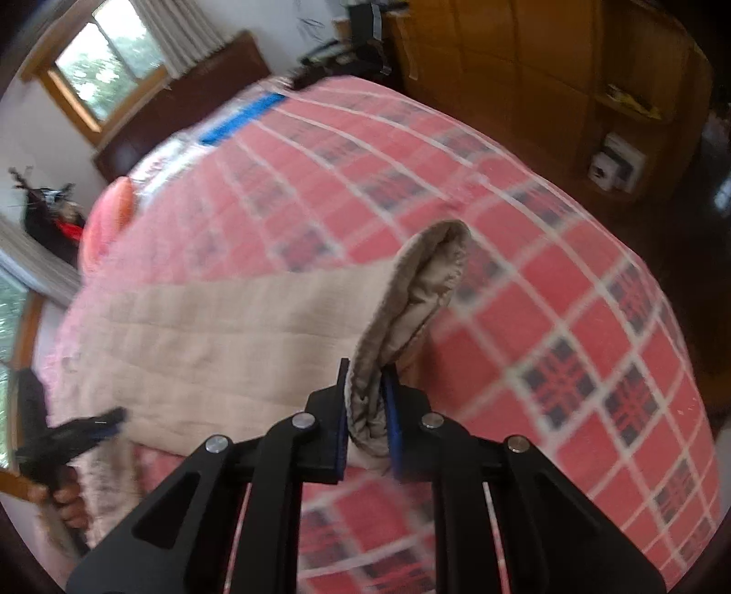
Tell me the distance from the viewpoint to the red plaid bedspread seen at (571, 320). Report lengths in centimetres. Roughly 14.4 centimetres.
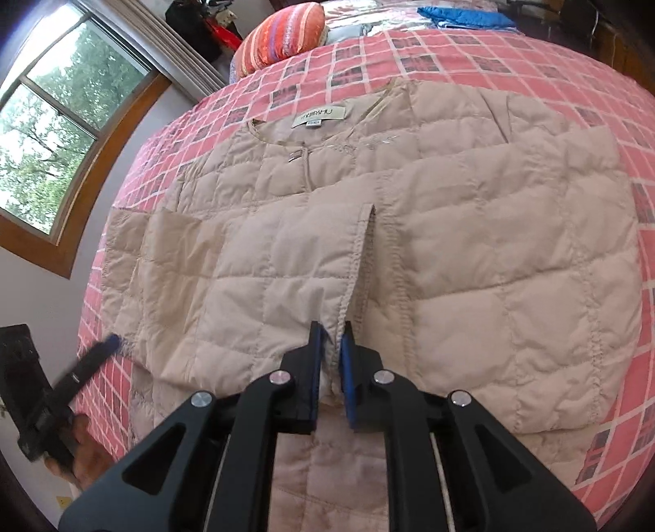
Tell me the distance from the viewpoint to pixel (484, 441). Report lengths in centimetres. Roughly 4.9 centimetres.
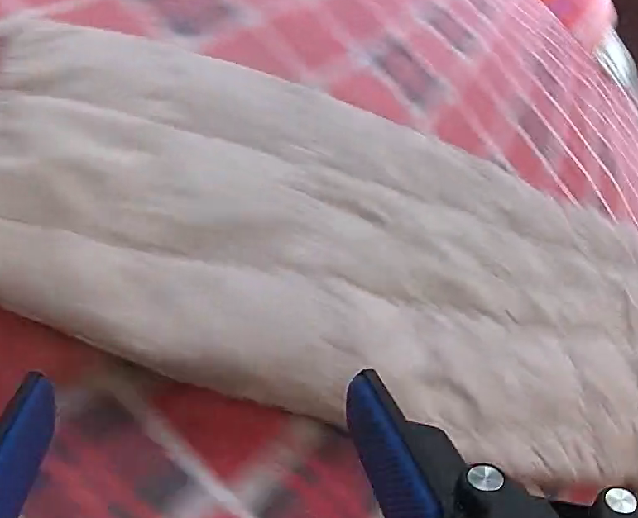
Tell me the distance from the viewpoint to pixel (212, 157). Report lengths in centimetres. Roughly 16.7 centimetres.
